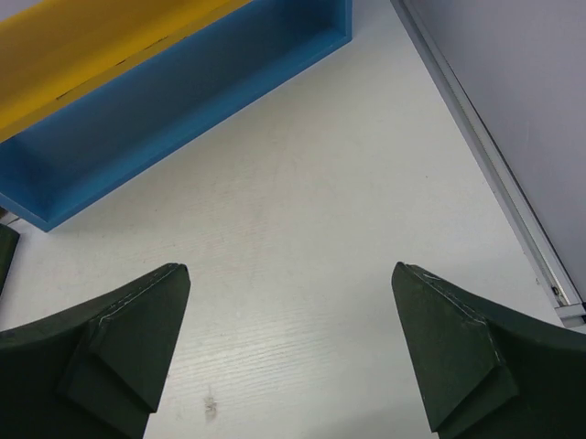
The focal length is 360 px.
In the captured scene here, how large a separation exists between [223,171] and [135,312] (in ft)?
1.184

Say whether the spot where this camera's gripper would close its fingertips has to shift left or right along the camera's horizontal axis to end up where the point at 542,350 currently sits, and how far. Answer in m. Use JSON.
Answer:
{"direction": "right", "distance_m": 0.046}

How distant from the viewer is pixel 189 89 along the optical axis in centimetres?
52.3

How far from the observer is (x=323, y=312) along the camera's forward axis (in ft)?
1.162

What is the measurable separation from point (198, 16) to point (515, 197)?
39.0 centimetres

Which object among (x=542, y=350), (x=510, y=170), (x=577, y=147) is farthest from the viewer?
(x=510, y=170)

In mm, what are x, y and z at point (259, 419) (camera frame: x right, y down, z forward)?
(-28, 179, 318)

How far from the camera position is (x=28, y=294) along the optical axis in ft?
1.337

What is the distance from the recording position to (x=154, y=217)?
1.423 ft

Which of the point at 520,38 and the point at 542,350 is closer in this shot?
the point at 542,350

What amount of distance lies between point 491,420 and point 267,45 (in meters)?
0.564

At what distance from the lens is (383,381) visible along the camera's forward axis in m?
0.319

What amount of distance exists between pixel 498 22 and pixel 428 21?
147mm

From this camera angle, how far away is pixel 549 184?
0.379 meters

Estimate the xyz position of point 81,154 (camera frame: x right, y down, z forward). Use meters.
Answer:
(-0.286, -0.088, 0.487)

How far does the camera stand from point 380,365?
1.066 ft

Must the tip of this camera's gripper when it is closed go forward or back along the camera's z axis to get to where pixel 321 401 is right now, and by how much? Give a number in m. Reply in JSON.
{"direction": "forward", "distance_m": 0.169}

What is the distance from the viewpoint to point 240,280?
1.251ft

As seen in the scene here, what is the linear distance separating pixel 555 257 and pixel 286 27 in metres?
0.477

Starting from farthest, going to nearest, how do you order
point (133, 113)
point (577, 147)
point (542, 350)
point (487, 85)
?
point (133, 113) → point (487, 85) → point (577, 147) → point (542, 350)

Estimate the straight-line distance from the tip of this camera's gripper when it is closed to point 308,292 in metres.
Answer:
0.224

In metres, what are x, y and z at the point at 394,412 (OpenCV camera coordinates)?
(0.088, 0.167, 0.307)

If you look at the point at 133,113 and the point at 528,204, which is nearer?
the point at 528,204

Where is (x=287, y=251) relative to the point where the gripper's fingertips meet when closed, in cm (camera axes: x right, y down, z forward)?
(-0.1, 1.7, 24.1)

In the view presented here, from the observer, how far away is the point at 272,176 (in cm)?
43.7

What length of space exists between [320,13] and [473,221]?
0.390 m

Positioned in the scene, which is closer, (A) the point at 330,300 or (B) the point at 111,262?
(A) the point at 330,300
